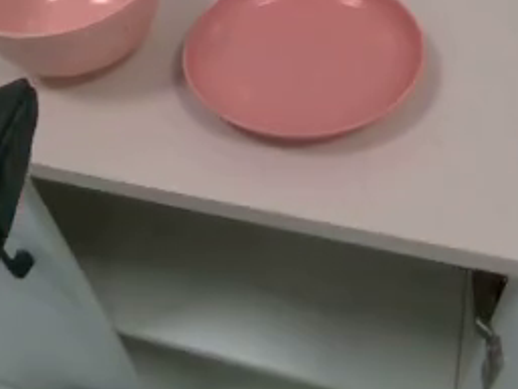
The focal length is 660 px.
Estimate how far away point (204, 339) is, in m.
0.722
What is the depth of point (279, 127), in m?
0.434
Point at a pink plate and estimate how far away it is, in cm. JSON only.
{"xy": [305, 45], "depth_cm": 48.7}
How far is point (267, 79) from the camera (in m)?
0.468
